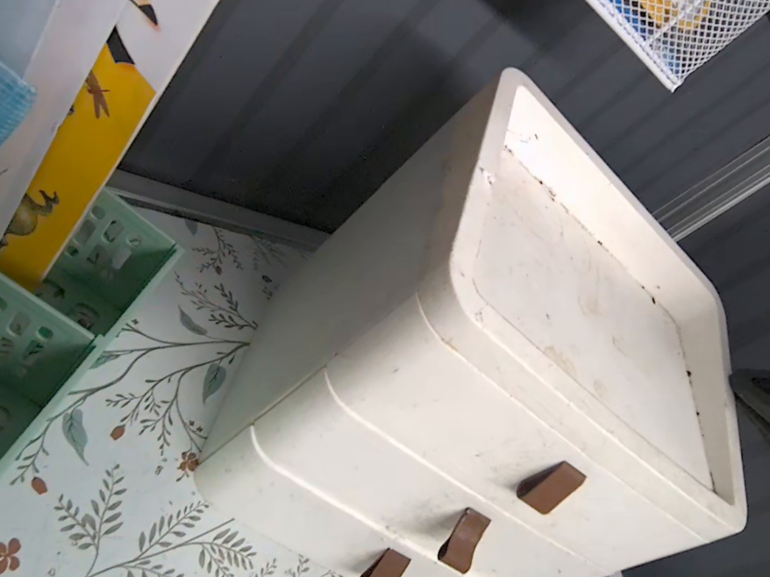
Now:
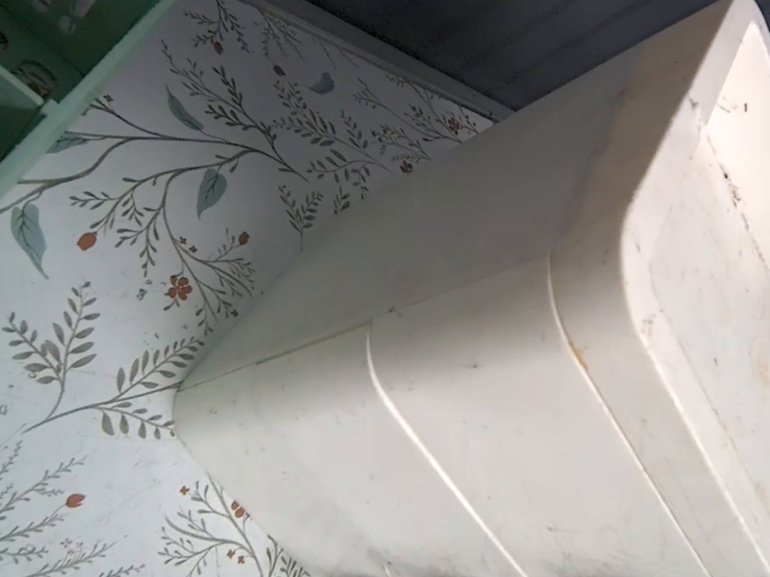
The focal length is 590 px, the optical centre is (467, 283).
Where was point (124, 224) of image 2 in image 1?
[146, 415]
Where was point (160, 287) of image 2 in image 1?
[173, 462]
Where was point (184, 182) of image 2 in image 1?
[192, 377]
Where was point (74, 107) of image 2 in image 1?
[113, 333]
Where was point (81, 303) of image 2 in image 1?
[113, 482]
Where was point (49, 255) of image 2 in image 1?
[89, 447]
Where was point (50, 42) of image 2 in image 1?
[95, 288]
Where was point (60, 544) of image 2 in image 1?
out of view
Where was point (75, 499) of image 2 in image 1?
out of view
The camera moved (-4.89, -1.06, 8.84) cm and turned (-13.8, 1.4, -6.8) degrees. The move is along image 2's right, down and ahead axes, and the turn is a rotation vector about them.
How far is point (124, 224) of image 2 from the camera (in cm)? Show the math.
Same point in image 1: (146, 415)
Lens distortion: small, but non-square pixels can throw off triangulation
Depth by eye ≈ 30.4 cm
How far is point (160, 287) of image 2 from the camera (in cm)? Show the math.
Same point in image 1: (173, 462)
Lens distortion: small, but non-square pixels can throw off triangulation
Depth by eye ≈ 31.0 cm
